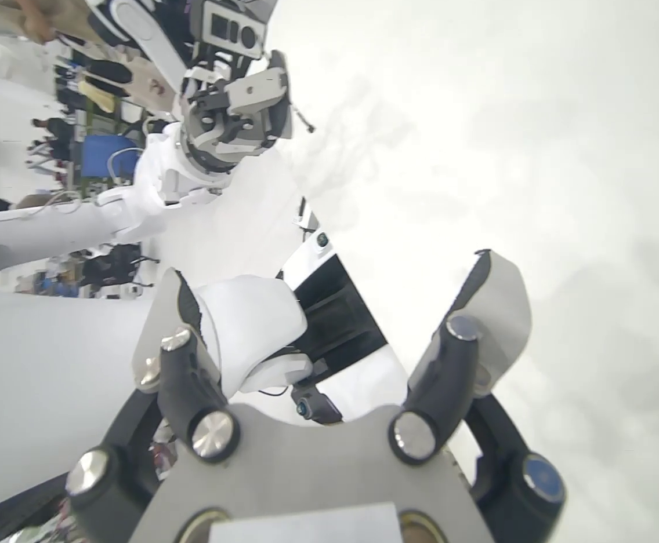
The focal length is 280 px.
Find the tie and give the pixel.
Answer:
[301, 120]

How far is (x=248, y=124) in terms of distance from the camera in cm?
20.5

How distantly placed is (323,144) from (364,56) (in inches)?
4.75

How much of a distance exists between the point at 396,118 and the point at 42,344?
1.657 ft

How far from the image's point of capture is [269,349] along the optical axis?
490 mm

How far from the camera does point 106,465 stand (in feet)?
0.208

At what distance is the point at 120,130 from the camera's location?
258.9cm

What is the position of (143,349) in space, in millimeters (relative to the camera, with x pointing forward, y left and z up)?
(84, 61, -25)

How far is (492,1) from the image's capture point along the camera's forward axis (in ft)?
0.764

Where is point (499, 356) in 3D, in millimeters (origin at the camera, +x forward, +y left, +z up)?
(80, -50, -25)

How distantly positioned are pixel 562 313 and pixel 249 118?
0.295 metres

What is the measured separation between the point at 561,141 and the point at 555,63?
0.216ft

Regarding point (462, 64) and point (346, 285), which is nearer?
point (462, 64)

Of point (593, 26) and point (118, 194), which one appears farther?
point (118, 194)

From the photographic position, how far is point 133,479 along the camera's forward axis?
66 millimetres

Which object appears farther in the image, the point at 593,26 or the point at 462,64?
the point at 462,64

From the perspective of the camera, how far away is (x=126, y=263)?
322.0 cm

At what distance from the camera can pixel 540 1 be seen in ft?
0.688
